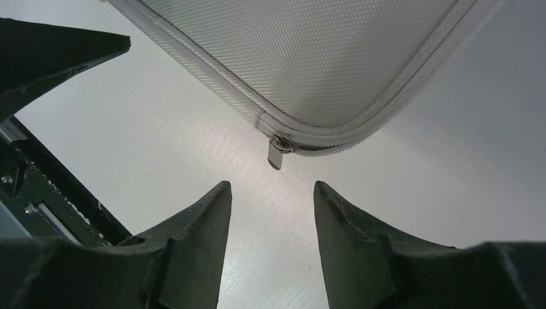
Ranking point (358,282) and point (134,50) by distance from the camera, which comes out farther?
point (134,50)
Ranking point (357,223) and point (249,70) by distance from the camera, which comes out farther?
point (249,70)
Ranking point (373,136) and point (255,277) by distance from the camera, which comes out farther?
point (255,277)
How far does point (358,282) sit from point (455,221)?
about 16.4 cm
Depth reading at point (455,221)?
about 19.5 cm
